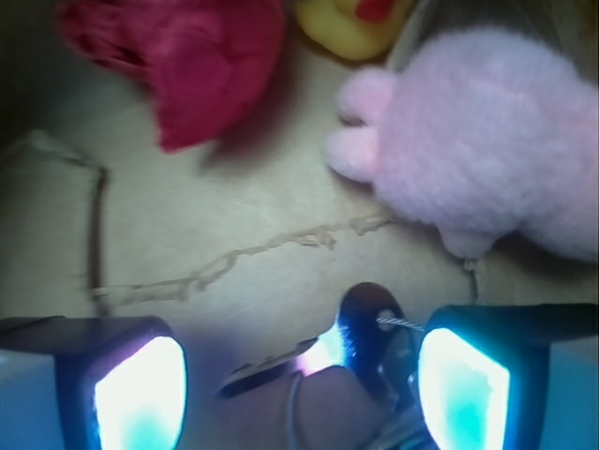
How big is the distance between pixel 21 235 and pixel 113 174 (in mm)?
37

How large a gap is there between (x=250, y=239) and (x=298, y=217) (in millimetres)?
15

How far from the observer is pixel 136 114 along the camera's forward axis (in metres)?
0.101

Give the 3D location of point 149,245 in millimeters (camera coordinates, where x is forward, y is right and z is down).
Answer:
(92, -41, 5)

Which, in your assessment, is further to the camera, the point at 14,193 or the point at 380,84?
the point at 14,193

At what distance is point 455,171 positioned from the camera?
56 millimetres

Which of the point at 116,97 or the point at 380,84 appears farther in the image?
the point at 116,97

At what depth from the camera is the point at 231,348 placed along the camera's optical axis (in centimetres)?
8.5

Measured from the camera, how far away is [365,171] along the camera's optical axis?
0.073 m

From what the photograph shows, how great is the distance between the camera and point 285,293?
86 mm

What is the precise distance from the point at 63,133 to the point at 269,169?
7.3 centimetres

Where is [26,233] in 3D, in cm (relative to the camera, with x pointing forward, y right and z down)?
(9.5, -8.4, 0.1)

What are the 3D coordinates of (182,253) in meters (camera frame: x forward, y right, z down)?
(0.091, -0.030, 0.007)

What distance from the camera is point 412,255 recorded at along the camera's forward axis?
85 millimetres

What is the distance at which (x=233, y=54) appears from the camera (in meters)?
0.063

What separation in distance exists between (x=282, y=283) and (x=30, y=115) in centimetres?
10.6

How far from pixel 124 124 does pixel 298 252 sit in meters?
0.072

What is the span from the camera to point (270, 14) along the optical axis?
66mm

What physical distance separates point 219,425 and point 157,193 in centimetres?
6.9

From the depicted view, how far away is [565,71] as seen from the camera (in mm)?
48
